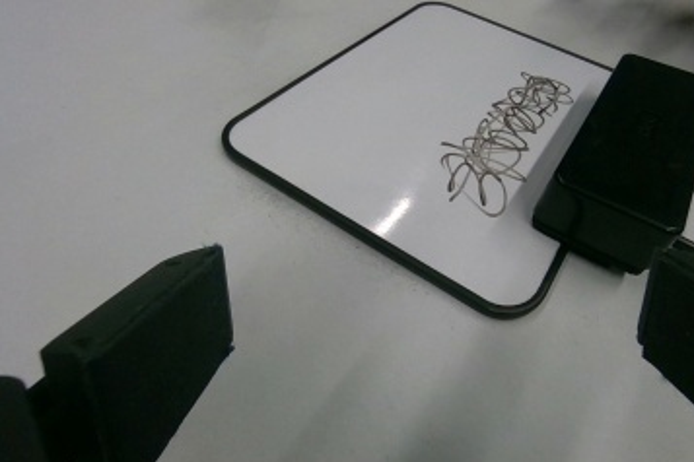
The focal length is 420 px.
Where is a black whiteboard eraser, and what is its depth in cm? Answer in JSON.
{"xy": [613, 204], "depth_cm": 15.3}
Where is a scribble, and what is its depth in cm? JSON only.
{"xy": [486, 158], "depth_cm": 20.5}
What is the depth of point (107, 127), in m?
0.199
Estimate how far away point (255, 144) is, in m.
0.197
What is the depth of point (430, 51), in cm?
26.2
